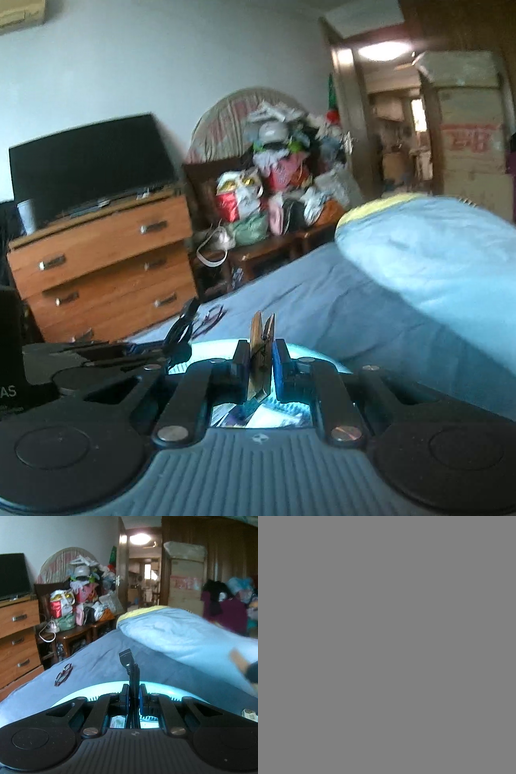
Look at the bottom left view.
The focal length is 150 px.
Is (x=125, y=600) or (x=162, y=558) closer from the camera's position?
(x=162, y=558)

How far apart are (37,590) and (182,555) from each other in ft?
5.63

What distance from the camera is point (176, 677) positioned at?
583 mm

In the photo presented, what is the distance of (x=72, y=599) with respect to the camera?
149.1 cm

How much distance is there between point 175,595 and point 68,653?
137.8 centimetres

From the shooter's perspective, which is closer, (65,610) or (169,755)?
(169,755)

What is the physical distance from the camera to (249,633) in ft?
4.55

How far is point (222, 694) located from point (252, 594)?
1.60 m

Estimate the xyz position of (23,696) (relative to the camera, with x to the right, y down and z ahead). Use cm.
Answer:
(-39.2, 18.2, 42.3)

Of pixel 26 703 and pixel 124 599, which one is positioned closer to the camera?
pixel 26 703

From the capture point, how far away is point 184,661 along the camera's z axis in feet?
2.29

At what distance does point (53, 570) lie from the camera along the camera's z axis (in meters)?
1.46

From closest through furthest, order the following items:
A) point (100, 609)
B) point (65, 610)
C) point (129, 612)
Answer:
point (129, 612), point (65, 610), point (100, 609)

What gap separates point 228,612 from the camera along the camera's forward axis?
1.41 m

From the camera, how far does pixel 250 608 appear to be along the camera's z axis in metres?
1.30

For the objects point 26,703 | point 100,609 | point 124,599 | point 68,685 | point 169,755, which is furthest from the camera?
point 124,599

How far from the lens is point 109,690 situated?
0.33 m

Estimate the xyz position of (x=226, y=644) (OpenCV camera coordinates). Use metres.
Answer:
(0.439, -0.008, 0.572)

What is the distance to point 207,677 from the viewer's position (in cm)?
58.6

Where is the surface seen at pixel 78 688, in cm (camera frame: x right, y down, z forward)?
(-18.6, 15.6, 50.4)

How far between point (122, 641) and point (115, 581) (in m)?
1.61

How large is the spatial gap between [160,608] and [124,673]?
0.63 meters

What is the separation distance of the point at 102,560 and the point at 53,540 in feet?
3.40
